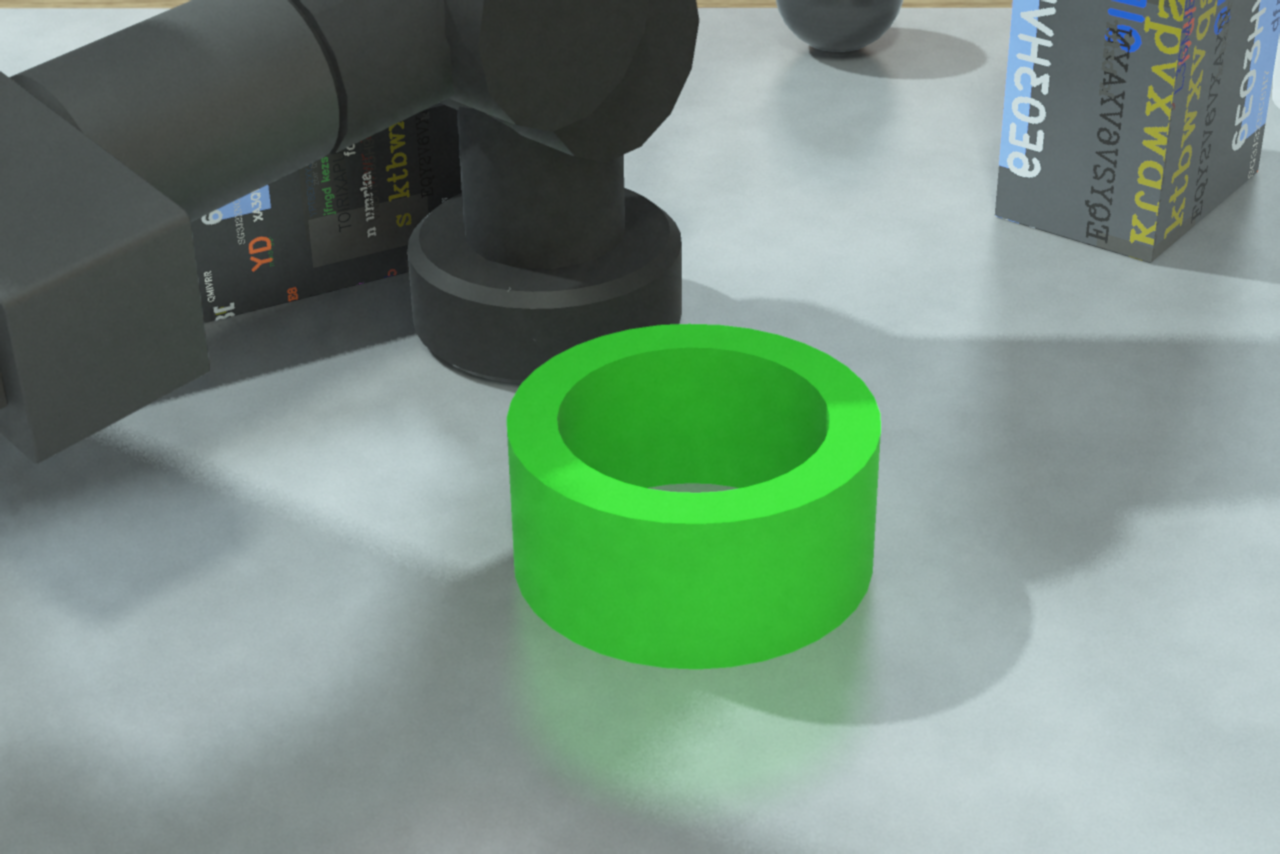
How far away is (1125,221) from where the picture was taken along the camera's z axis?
0.770 m

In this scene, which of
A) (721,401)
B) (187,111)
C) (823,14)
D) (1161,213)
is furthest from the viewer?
(823,14)

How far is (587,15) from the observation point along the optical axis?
62.2 cm

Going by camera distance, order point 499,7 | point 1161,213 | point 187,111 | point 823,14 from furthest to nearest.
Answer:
point 823,14 → point 1161,213 → point 499,7 → point 187,111

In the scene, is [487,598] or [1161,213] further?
[1161,213]

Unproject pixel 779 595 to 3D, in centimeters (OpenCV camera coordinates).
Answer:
(3.7, 4.5, 57.3)

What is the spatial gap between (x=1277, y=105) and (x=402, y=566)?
0.457 m

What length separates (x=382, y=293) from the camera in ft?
2.495

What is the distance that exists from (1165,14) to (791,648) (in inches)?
10.98

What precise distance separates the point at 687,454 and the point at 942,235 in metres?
0.189

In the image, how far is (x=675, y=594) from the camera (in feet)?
1.862

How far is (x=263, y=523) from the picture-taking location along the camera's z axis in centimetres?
64.1

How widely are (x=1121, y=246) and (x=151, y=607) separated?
37.3 centimetres

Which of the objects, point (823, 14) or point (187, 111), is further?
point (823, 14)

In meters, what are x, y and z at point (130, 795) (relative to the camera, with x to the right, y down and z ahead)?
(-0.128, 0.093, 0.541)

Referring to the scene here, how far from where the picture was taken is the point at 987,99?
896 millimetres

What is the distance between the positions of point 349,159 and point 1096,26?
26.2 cm

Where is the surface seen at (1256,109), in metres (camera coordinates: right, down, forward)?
(0.232, -0.119, 0.809)

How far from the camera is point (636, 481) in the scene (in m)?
0.651

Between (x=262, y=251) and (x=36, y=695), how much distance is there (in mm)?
214

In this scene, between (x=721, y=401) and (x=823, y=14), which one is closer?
(x=721, y=401)

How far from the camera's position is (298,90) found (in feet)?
1.879

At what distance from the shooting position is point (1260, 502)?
644 millimetres
